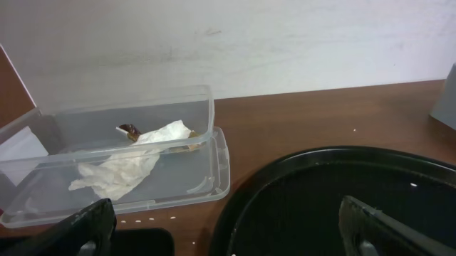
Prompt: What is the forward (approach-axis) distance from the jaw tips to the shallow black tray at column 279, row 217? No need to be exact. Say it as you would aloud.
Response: five inches

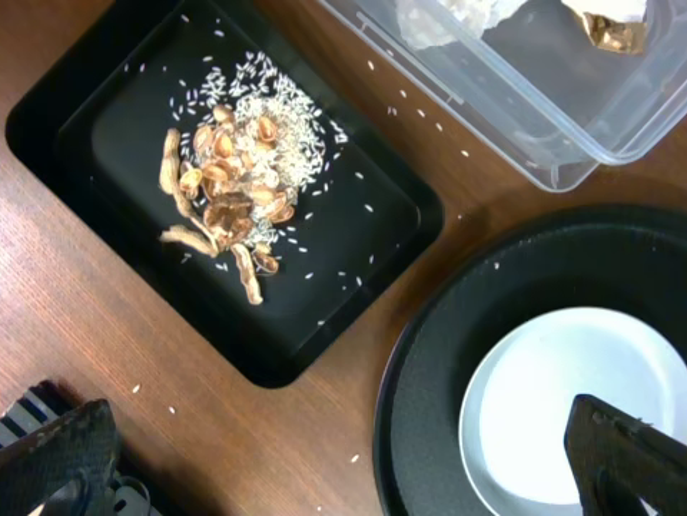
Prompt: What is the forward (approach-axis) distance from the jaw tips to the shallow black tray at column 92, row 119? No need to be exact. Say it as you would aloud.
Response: twelve inches

